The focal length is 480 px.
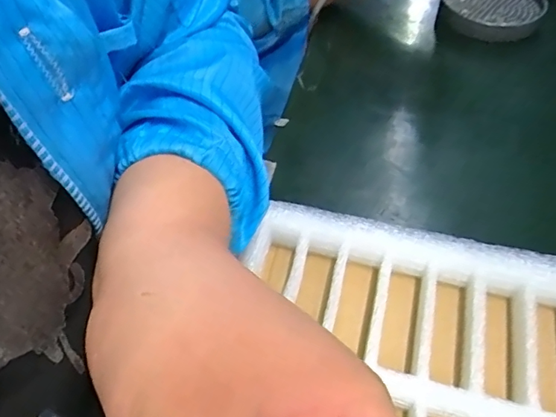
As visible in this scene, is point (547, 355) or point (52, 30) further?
point (547, 355)

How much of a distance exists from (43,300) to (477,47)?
1.886 ft

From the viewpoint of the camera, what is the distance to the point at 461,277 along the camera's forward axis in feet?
0.919

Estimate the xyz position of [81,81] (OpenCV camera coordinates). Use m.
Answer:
(-0.068, -0.044, 0.164)

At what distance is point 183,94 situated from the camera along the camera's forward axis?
0.785 ft

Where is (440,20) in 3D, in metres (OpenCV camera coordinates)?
(0.199, -0.232, 0.600)

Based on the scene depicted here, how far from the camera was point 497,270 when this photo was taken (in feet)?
0.906

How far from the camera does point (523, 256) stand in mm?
280

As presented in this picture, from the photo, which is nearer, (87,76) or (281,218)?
(87,76)

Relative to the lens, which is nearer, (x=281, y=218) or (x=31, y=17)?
(x=31, y=17)

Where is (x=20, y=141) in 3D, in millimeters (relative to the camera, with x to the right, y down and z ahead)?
(-86, -22, 157)

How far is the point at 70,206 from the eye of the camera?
7.19 inches

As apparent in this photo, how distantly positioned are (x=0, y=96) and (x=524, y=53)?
0.606 meters

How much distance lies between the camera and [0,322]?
16.9cm

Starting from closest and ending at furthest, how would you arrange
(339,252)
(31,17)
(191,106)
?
(31,17) < (191,106) < (339,252)

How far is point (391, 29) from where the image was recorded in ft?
2.019

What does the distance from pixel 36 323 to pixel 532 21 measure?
0.641m

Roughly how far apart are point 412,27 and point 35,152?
1.794ft

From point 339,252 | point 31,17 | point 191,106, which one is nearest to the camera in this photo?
point 31,17

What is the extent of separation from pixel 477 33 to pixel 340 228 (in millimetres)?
425

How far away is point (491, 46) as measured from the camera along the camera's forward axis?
590 millimetres

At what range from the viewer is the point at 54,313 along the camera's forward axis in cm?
18.0

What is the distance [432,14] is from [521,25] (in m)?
0.105
